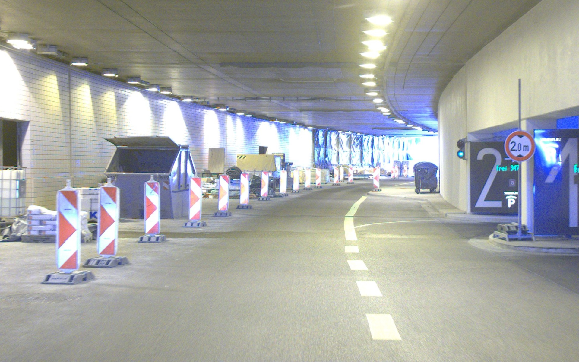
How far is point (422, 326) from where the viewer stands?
389 inches

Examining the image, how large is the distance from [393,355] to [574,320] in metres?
2.86

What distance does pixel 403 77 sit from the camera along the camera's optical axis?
34.8 metres

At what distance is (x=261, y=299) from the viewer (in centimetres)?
1167

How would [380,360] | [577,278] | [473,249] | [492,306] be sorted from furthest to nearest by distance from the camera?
[473,249] > [577,278] > [492,306] > [380,360]

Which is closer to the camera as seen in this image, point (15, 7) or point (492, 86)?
point (15, 7)

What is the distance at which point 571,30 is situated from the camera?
658 inches

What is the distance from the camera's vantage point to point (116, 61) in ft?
100

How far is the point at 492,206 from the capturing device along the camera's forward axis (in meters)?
29.3

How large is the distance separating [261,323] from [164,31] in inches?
553

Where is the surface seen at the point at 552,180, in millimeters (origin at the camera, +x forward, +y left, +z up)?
(19508, -4995, -64)

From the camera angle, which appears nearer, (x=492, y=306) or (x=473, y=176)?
(x=492, y=306)

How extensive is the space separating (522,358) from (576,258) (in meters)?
9.66

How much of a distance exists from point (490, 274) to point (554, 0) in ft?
18.7

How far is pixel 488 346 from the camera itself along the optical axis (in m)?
8.87

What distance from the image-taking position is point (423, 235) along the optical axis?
22.5 metres

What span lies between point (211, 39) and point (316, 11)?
5.31 meters

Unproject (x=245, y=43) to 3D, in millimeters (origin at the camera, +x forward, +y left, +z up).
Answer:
(25269, 1023, 3254)

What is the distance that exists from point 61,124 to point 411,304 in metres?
19.4

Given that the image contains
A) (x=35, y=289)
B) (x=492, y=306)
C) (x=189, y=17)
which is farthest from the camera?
(x=189, y=17)

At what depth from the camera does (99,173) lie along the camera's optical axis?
109 feet

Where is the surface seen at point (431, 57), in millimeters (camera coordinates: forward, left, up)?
(27889, -3876, 3213)

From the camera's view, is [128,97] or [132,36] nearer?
[132,36]
